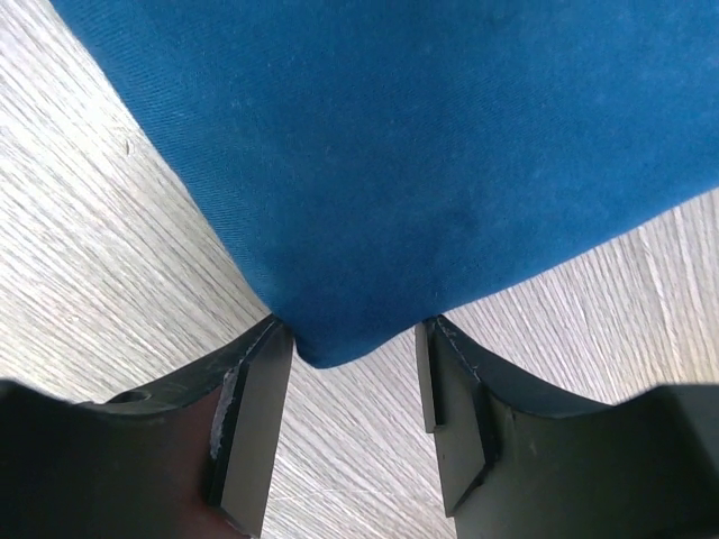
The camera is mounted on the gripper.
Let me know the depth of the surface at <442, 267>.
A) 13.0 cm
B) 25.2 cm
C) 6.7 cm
A
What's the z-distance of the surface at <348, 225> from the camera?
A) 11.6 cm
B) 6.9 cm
A
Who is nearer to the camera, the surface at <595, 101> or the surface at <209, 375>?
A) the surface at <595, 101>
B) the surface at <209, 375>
B
